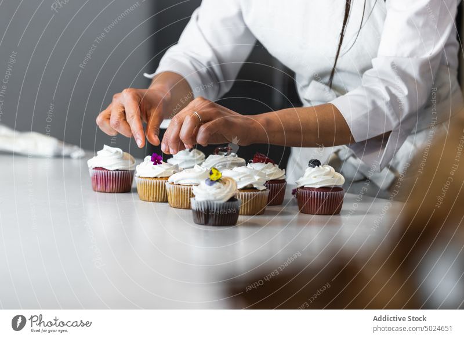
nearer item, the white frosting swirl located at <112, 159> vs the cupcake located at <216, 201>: the cupcake
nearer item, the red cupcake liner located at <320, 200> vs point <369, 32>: the red cupcake liner located at <320, 200>
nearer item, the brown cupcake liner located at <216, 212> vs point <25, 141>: the brown cupcake liner located at <216, 212>
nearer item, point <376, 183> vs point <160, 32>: point <376, 183>
